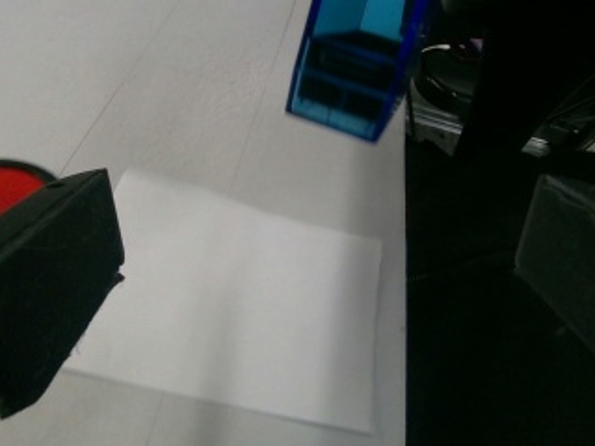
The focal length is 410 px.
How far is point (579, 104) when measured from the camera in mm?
791

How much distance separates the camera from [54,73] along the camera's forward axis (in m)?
0.259

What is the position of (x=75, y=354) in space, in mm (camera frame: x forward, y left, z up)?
(170, 95, -56)

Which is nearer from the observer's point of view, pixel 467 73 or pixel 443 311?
pixel 443 311

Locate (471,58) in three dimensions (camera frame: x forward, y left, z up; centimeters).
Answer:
(83.7, -36.0, 34.1)

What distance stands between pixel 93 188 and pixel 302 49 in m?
0.076

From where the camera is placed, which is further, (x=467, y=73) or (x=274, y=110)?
(x=467, y=73)

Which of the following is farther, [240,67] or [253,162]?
[240,67]

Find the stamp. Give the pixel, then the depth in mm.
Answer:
(354, 64), 119 mm

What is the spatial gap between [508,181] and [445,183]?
0.152 ft

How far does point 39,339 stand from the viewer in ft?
0.208

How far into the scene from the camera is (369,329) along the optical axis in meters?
0.205

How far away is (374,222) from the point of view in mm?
246

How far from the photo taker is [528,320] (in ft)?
0.733

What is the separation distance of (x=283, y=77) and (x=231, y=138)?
3.12 inches

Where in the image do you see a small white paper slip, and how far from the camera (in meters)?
(242, 307), 0.198 meters

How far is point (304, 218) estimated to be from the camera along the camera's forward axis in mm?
236

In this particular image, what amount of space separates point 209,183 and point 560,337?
0.211 meters

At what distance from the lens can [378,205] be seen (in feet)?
0.833
